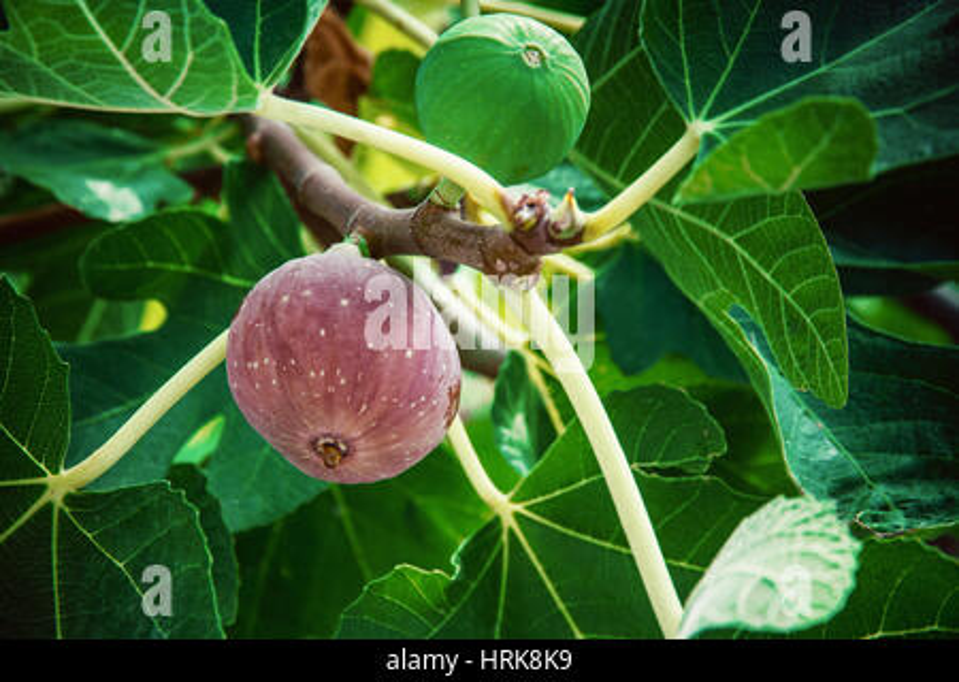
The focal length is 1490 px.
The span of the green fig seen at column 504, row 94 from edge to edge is 35 mm.
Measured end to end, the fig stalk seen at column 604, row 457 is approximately 81 mm.
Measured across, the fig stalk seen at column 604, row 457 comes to 5 mm.
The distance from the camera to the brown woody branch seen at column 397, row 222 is 325 mm.
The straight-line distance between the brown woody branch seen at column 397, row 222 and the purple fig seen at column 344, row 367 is 46 mm.
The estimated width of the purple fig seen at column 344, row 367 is 48 mm.
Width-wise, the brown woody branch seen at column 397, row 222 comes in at 11 mm.
